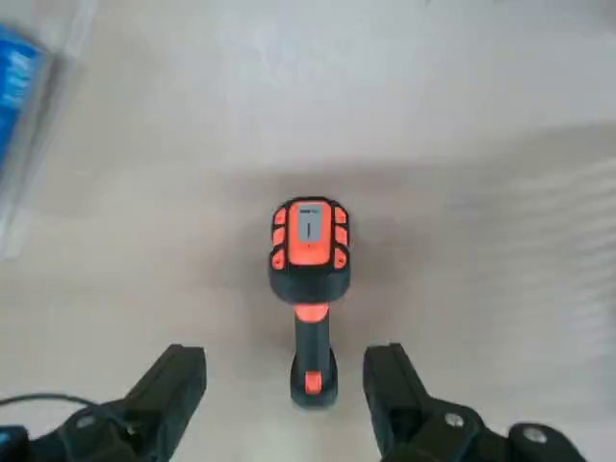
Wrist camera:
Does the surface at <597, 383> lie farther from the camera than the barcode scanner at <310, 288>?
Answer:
Yes.
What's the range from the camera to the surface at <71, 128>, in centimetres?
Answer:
Approx. 35.0cm.
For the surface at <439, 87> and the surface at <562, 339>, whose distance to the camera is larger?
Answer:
The surface at <562, 339>.
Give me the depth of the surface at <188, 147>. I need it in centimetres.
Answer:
Approx. 35.3cm.
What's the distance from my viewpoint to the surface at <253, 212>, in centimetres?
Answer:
Approx. 37.2cm.
